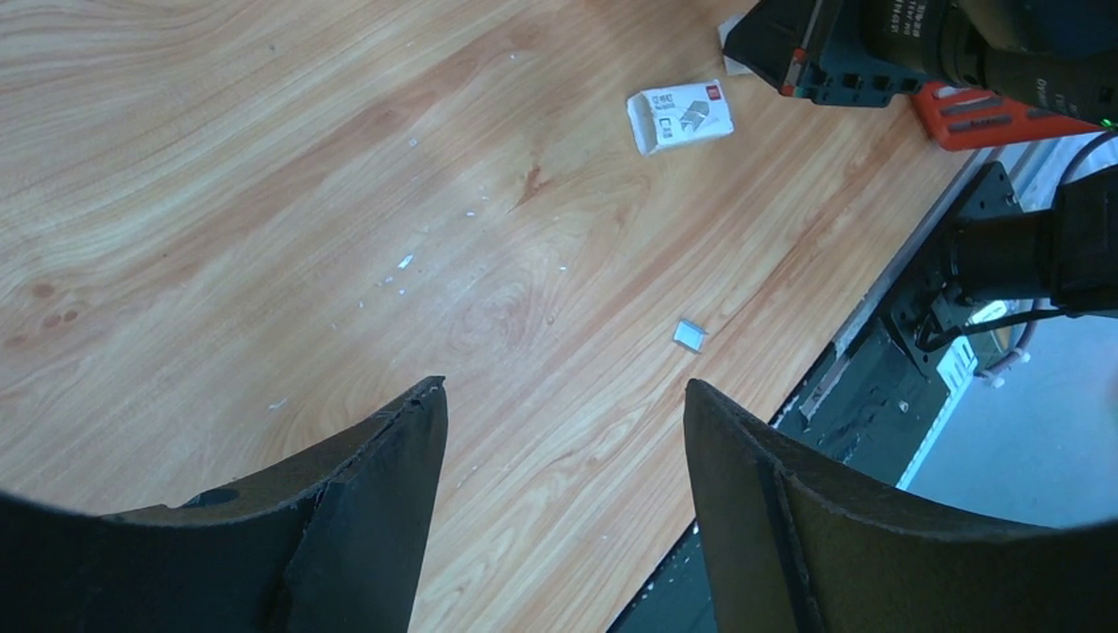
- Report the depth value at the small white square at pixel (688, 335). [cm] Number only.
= 32.6
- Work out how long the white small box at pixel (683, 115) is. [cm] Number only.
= 5.6
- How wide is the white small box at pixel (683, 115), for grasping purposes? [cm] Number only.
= 3.1
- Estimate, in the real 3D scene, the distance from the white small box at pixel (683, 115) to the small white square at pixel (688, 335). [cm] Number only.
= 12.0
